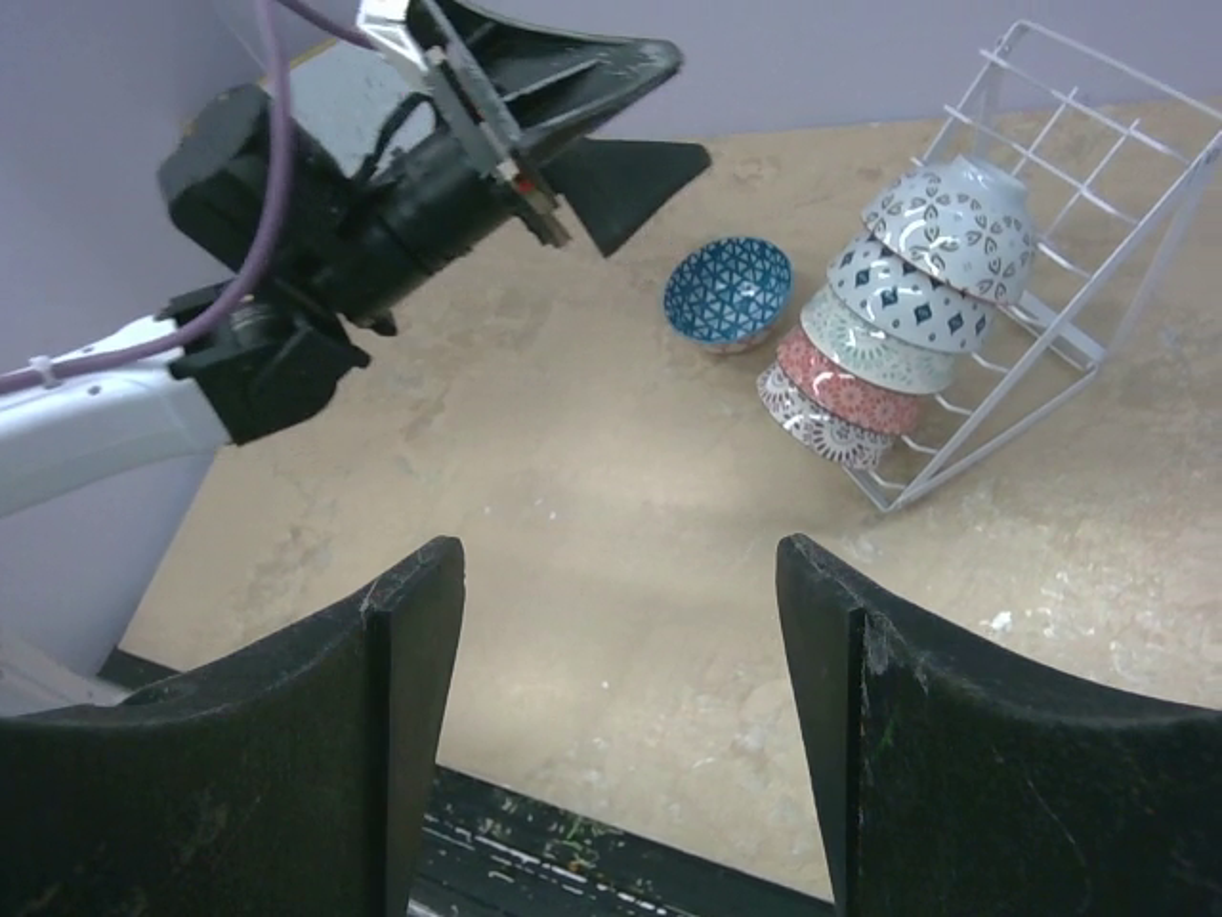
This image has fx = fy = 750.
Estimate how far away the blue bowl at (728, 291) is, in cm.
66.9
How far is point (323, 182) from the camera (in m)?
0.340
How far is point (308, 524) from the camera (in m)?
0.792
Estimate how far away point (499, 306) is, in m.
0.832
